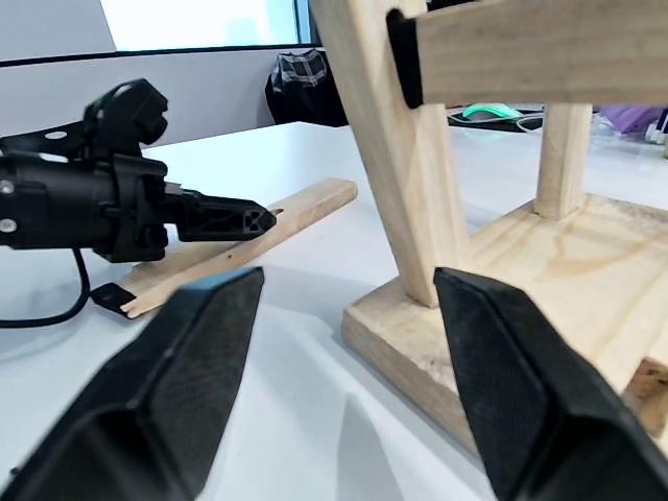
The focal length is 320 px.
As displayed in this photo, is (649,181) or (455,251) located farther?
(649,181)

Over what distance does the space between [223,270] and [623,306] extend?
23.9 centimetres

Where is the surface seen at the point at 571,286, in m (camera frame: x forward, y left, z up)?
(0.161, -0.119, -0.010)

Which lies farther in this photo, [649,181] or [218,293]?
[649,181]

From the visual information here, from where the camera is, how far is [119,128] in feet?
0.586

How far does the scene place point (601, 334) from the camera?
132 millimetres

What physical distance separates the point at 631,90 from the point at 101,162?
0.737 feet

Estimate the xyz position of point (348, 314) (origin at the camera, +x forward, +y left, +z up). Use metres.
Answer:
(0.157, -0.005, -0.024)

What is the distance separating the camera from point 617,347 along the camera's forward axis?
127 millimetres

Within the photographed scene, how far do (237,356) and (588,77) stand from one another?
0.114m

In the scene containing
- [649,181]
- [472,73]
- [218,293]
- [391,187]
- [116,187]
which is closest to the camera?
[218,293]

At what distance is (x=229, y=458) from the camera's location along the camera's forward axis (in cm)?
12.2

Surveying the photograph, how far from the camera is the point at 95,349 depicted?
17.8cm

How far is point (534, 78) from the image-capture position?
8.8 centimetres

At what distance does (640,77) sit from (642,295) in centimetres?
12.4

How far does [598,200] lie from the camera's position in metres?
0.243

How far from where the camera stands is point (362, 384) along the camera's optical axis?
147 millimetres

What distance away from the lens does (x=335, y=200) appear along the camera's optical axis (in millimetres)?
324

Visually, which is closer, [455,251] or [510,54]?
[510,54]

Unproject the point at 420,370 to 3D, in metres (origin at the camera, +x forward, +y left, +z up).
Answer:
(0.125, -0.033, -0.041)

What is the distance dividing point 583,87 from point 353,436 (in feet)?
0.445

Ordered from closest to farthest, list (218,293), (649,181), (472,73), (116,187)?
(218,293) < (472,73) < (116,187) < (649,181)

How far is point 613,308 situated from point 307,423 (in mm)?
148
